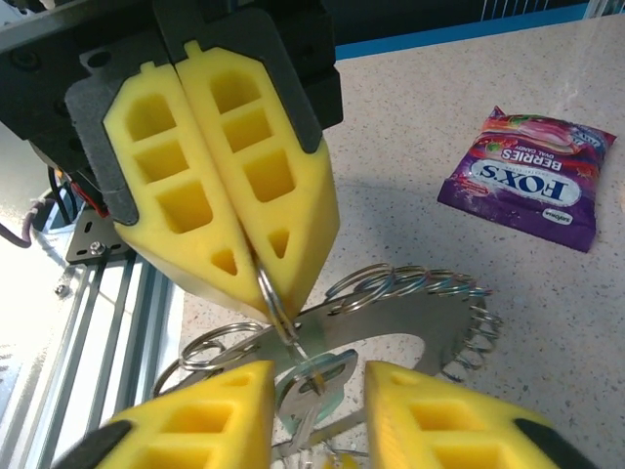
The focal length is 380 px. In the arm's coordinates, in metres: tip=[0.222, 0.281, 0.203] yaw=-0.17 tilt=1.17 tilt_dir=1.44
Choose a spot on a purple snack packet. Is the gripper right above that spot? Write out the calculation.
Purple snack packet: pixel (525, 176)
Where the gripper would land: below the picture
Gap right in the picture ≈ 0.186 m
Gap up in the picture ≈ 0.247 m
Picture right, in the arm's axes = (cos(yaw), sin(yaw)) = (cos(-0.17), sin(-0.17)) = (0.986, -0.169)
Picture up, in the arm's axes = (-sin(yaw), cos(yaw)) = (0.169, 0.986)
Move = gap right × picture right + gap up × picture up = 0.186 × (0.986, -0.169) + 0.247 × (0.169, 0.986) = (0.225, 0.212) m
Goal = tip + move = (0.222, 0.281) + (0.225, 0.212) = (0.447, 0.493) m
Length of the move = √(0.225² + 0.212²) = 0.309 m
Lined up (within 0.02 m)? 0.309 ≥ 0.02, so no
